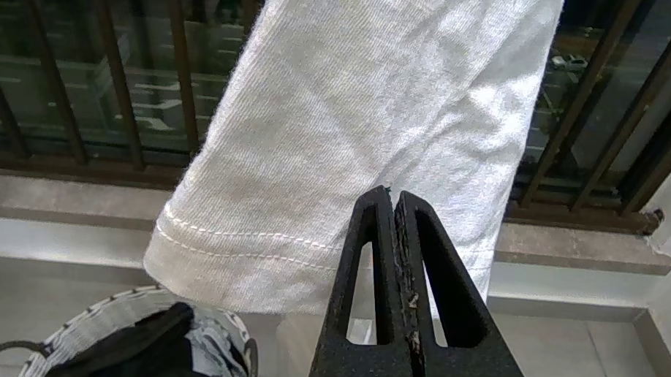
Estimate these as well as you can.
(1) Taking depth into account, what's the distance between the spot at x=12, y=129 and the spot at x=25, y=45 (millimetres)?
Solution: Roughly 203 mm in a straight line.
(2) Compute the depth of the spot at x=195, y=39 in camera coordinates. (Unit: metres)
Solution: Looks like 0.893 m.
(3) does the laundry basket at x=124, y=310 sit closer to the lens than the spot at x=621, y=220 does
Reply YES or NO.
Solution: YES
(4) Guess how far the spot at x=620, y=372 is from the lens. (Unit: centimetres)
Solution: Looks like 113.6 cm.
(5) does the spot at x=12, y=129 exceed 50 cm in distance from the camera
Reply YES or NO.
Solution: YES
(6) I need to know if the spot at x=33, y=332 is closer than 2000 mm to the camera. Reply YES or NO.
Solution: YES
